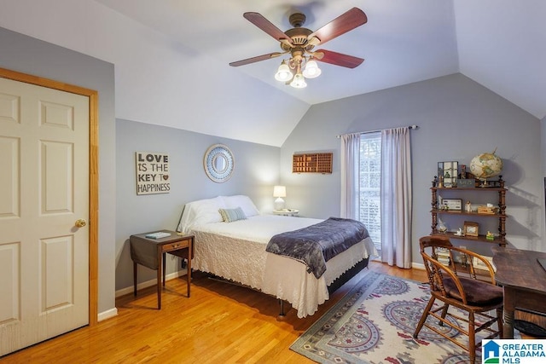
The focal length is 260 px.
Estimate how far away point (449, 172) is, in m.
3.621
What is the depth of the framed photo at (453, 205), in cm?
360.4
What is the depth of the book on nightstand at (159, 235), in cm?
298.9
